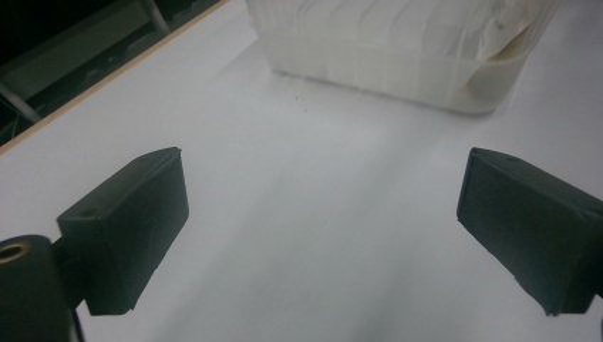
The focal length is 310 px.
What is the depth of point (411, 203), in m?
0.191
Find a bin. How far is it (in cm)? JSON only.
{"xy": [398, 50], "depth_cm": 20.7}
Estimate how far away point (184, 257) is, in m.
0.195
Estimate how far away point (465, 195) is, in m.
0.090
